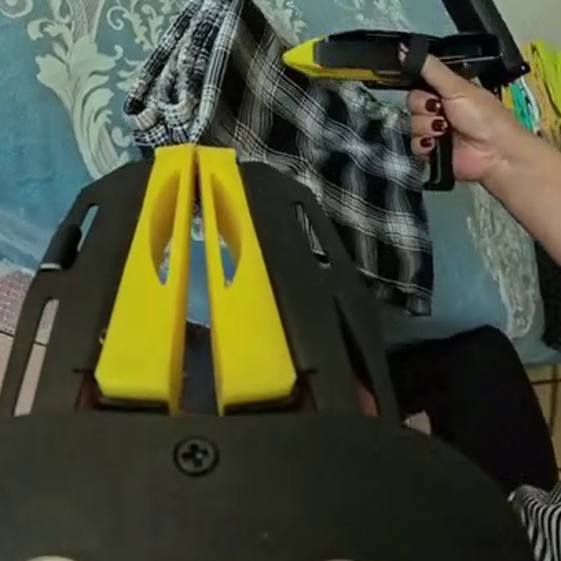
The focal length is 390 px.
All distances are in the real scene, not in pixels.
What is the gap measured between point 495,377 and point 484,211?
47.1cm

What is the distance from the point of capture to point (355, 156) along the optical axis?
0.590 metres

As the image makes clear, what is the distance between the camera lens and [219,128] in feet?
1.169

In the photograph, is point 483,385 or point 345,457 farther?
point 483,385

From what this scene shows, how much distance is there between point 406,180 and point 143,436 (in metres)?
0.691

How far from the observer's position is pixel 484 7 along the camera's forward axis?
271 millimetres

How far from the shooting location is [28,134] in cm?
30.0

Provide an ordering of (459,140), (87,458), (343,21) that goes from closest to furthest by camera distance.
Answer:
(87,458), (459,140), (343,21)

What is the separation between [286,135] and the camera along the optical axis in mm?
469

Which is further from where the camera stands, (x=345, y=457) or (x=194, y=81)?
(x=194, y=81)

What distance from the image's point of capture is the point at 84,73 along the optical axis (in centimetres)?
34.0

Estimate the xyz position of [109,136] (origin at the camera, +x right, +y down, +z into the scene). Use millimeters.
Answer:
(-178, -145, 355)

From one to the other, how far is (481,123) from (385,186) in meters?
0.345

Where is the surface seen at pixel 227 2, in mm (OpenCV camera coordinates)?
(-53, -337, 387)

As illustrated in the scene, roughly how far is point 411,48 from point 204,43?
0.238 metres

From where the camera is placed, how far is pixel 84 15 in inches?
13.35

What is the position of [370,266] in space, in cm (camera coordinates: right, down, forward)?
(12.6, -1.6, 54.6)

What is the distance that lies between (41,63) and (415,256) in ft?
1.970

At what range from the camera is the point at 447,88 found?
28.1cm

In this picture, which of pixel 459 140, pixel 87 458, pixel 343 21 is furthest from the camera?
pixel 343 21

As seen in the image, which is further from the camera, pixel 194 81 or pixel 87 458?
pixel 194 81

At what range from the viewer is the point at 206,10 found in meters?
0.380

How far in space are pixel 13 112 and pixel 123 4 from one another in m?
0.224
